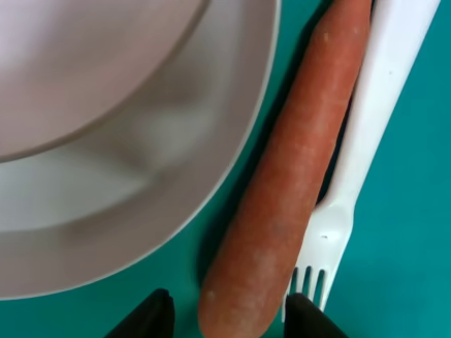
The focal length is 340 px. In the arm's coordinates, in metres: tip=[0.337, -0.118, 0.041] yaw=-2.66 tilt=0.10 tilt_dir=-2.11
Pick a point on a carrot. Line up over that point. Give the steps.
Carrot: at (246, 280)
Spot straight below the gripper: (221, 252)
Gap right in the image ≈ 0.008 m
Gap up in the image ≈ -0.006 m
Image right, in the arm's axes = (cos(yaw), sin(yaw)) = (cos(-2.66), sin(-2.66)) = (-0.886, -0.463)
Image up, in the arm's axes = (-sin(yaw), cos(yaw)) = (0.463, -0.886)
Move = gap right * image right + gap up * image up = 0.008 * (-0.886, -0.463) + (-0.006) * (0.463, -0.886) = (-0.010, 0.002) m
New position = tip + move = (0.337, -0.118) + (-0.010, 0.002) = (0.327, -0.116) m
Length of the move = sqrt((-0.010)^2 + 0.002^2) = 0.010 m
Lined up before the move (within 0.02 m)? 0.010 < 0.02, so yes
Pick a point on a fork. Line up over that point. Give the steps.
Fork: at (401, 17)
Spot straight below the gripper: (221, 252)
Gap right in the image ≈ 0.052 m
Gap up in the image ≈ 0.076 m
Image right, in the arm's axes = (cos(yaw), sin(yaw)) = (cos(-2.66), sin(-2.66)) = (-0.886, -0.463)
Image up, in the arm's axes = (-sin(yaw), cos(yaw)) = (0.463, -0.886)
Move = gap right * image right + gap up * image up = 0.052 * (-0.886, -0.463) + 0.076 * (0.463, -0.886) = (-0.011, -0.091) m
New position = tip + move = (0.337, -0.118) + (-0.011, -0.091) = (0.326, -0.209) m
Length of the move = sqrt((-0.011)^2 + (-0.091)^2) = 0.092 m
Lined up before the move (within 0.02 m)? 0.092 >= 0.02, so no
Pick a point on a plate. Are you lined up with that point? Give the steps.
Plate: at (21, 227)
Spot straight below the gripper: (221, 252)
Gap right in the image ≈ -0.074 m
Gap up in the image ≈ 0.006 m
Image right, in the arm's axes = (cos(yaw), sin(yaw)) = (cos(-2.66), sin(-2.66)) = (-0.886, -0.463)
Image up, in the arm's axes = (-sin(yaw), cos(yaw)) = (0.463, -0.886)
Move = gap right * image right + gap up * image up = -0.074 * (-0.886, -0.463) + 0.006 * (0.463, -0.886) = (0.068, 0.029) m
New position = tip + move = (0.337, -0.118) + (0.068, 0.029) = (0.405, -0.089) m
Length of the move = sqrt(0.068^2 + 0.029^2) = 0.074 m
Lined up (within 0.02 m)? 0.074 >= 0.02, so no
